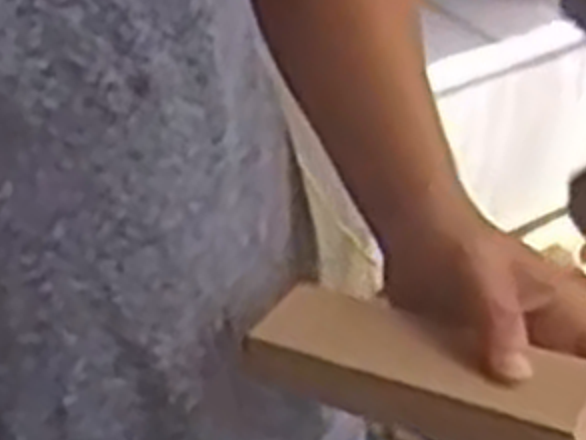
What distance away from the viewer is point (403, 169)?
0.85m

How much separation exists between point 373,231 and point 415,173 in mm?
41

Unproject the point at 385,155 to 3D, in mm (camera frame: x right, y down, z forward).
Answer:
(49, -35, 855)

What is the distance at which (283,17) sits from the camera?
34.69 inches

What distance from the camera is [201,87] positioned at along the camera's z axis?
0.76 metres

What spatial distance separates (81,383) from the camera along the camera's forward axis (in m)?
0.74

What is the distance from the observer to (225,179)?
0.77m

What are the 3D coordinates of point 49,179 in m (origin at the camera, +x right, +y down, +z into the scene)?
(-0.112, -0.019, 0.718)

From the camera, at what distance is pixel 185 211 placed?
29.43 inches

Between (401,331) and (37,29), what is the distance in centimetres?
22.0

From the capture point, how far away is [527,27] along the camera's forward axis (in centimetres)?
261.0

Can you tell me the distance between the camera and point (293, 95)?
88.0 centimetres

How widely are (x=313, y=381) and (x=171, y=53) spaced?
0.548 feet

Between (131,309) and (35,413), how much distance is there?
67mm

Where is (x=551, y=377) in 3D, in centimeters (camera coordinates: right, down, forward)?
(11.6, 7.1, 73.5)

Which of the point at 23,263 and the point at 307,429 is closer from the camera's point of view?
the point at 23,263

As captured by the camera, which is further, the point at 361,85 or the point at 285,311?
the point at 361,85

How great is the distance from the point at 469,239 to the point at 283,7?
0.636 ft

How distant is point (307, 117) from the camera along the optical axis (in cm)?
88.0

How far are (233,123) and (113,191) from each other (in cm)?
8.5
